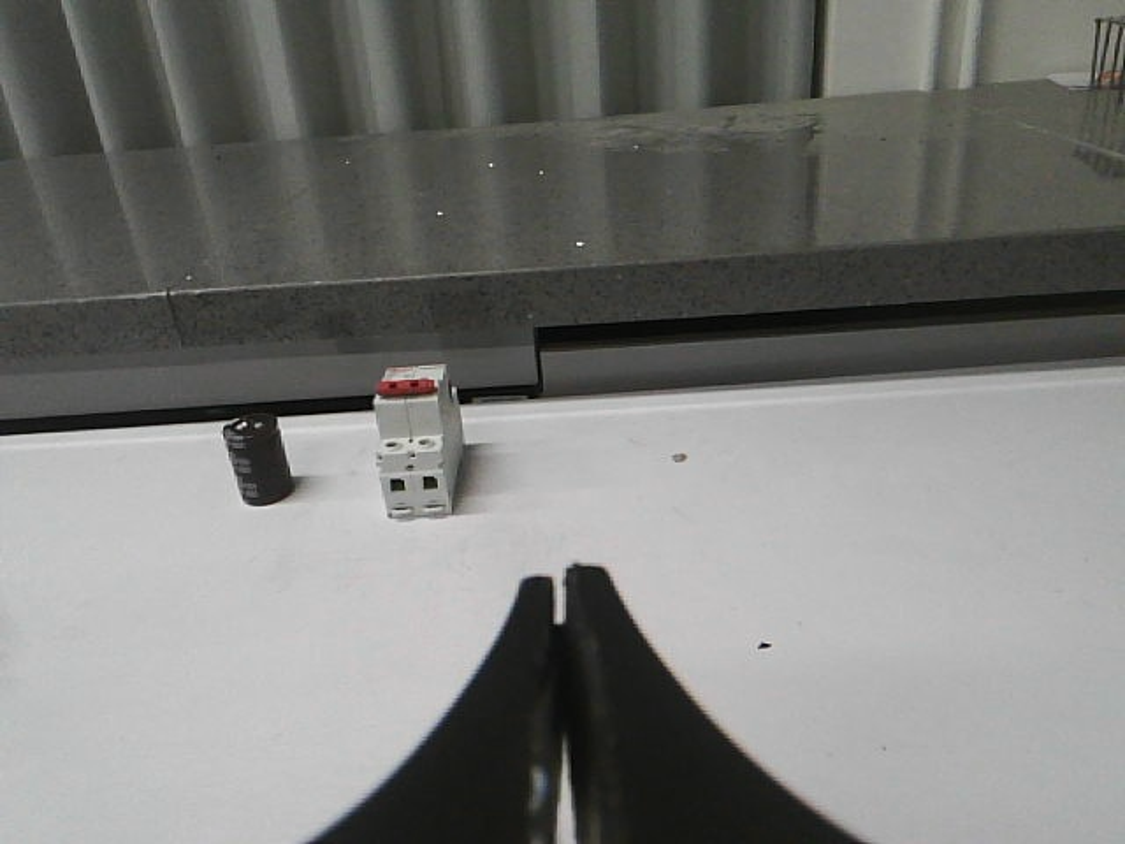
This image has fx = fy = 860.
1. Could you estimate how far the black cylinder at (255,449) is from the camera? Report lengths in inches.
The depth is 19 in.
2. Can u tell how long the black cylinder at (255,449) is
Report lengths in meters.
0.05 m or so.
